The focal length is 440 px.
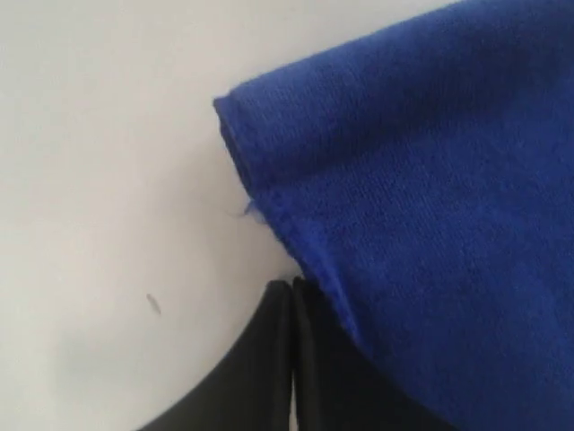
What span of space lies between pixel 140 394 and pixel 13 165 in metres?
0.074

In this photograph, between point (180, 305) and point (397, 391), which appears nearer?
point (397, 391)

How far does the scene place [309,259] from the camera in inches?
4.49

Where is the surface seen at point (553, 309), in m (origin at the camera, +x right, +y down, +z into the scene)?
(0.071, 0.030, 0.119)

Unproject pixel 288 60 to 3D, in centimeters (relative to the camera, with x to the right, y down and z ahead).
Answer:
(0.1, -4.1, 13.5)

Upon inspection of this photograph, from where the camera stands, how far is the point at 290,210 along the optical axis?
4.51 inches

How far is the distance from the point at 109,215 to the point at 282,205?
0.171ft

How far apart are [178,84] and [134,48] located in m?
0.017

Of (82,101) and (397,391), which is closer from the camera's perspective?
(397,391)

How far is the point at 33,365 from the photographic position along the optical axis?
0.404 ft

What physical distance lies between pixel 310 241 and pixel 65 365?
77 millimetres

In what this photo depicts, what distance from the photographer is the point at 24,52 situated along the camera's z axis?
131 mm

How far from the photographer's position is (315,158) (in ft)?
0.370

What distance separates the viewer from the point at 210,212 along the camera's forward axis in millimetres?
130

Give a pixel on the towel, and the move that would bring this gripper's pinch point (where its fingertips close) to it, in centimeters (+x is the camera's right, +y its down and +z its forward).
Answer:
[430, 180], offset (3.7, -3.6, -0.1)

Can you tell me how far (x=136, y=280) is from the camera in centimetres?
12.7

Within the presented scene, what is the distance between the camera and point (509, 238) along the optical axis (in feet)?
0.392
